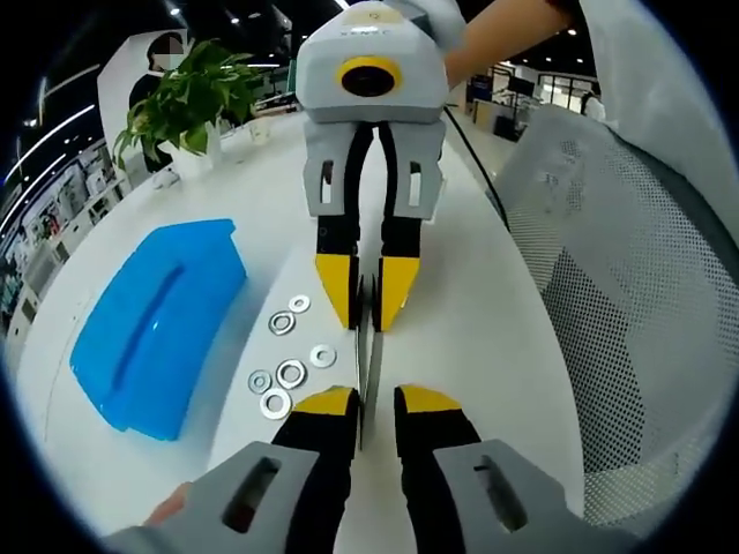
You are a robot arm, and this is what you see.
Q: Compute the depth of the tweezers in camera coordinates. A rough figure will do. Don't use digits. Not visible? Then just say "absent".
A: One hundred thirty-nine millimetres
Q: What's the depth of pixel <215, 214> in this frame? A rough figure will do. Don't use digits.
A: Two hundred eighty-six millimetres
